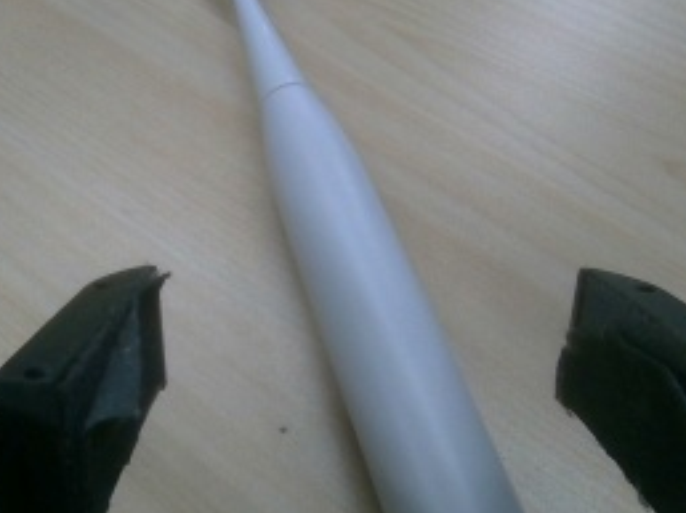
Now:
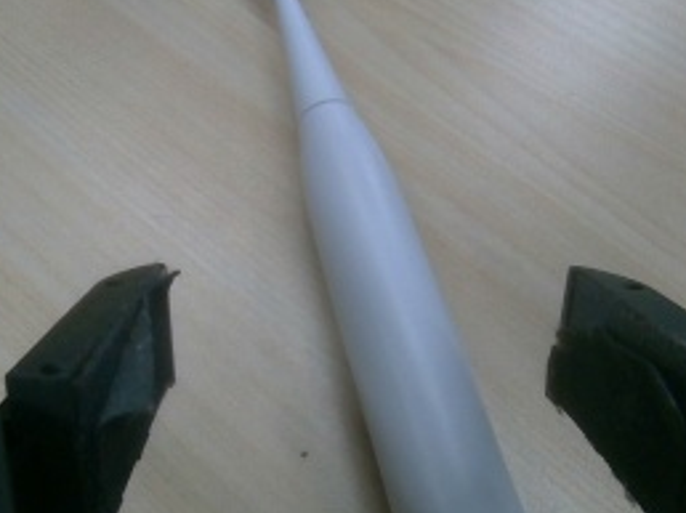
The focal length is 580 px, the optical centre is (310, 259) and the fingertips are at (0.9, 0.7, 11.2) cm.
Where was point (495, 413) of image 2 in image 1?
[483, 393]
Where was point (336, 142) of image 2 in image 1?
[296, 124]
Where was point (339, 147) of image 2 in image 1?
[299, 128]
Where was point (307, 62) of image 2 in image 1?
[263, 50]
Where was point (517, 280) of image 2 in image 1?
[490, 247]
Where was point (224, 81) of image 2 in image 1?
[188, 79]
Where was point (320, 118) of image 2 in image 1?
[280, 102]
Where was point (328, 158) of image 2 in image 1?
[289, 139]
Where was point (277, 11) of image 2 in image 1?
[235, 7]
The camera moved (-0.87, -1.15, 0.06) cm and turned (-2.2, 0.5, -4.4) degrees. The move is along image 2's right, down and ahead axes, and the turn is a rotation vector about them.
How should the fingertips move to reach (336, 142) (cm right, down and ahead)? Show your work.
In image 1: (296, 124)
Lens distortion: small
Without the rotation = (296, 124) rotated by (2.2, -0.5, 4.4) degrees = (302, 99)
Disparity in y = 99 - 142 = -43 px
Pixels from centre = 99 - 259 = -160 px
Depth = (focal length · move down - pixels from centre · move ahead) / disparity = (580 · (-1.15) - (-160) · 0.06) / (-43) = (-667 - (-9.6)) / (-43) = -657.4 / (-43) = 15.3 cm
Right of the camera = (x - centre x) · depth / focal length = (336 - 310) · 15.3 / 580 = 0.7 cm
Down from the camera = (y - centre y) · depth / focal length = (142 - 259) · 15.3 / 580 = -3.1 cm
Offset = (right, down, depth) - fingertips = (0.7, -3.1, 15.3) - (0.9, 0.7, 11.2) = (-0.2, -3.8, 4.1) cm
Between the fingers? no
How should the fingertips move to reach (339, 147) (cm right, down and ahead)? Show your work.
In image 1: (299, 128)
Lens distortion: small
Without the rotation = (299, 128) rotated by (2.2, -0.5, 4.4) degrees = (305, 104)
Disparity in y = 104 - 147 = -43 px
Pixels from centre = 104 - 259 = -155 px
Depth = (focal length · move down - pixels from centre · move ahead) / disparity = (580 · (-1.15) - (-155) · 0.06) / (-43) = (-667 - (-9.3)) / (-43) = -657.7 / (-43) = 15.3 cm
Right of the camera = (x - centre x) · depth / focal length = (339 - 310) · 15.3 / 580 = 0.8 cm
Down from the camera = (y - centre y) · depth / focal length = (147 - 259) · 15.3 / 580 = -3.0 cm
Offset = (right, down, depth) - fingertips = (0.8, -3.0, 15.3) - (0.9, 0.7, 11.2) = (-0.1, -3.7, 4.1) cm
Between the fingers? no
